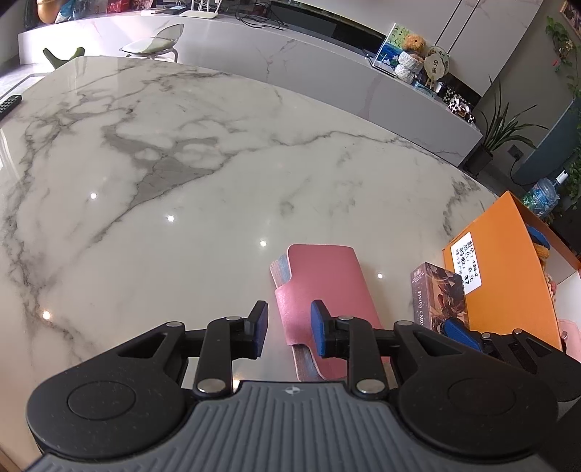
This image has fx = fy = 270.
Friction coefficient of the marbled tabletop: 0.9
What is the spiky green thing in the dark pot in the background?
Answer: A potted plant
the depth at the surface at column 376, row 149? Use centimeters.
Answer: 38.6 cm.
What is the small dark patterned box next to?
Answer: It is on the marbled tabletop, next to the orange box.
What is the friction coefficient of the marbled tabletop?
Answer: The friction coefficient of the marbled tabletop is 0.9.
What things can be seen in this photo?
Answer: A black gripper, a flat pink item, a small dark patterned box, an orange box, a marbled tabletop, a white chair, a teddy bear, a plant and a plastic bottle are in view.
Quick one: the surface at column 292, row 347 or the white marble table @ column 181, row 181, which is farther out from the camera?
Answer: The white marble table @ column 181, row 181.
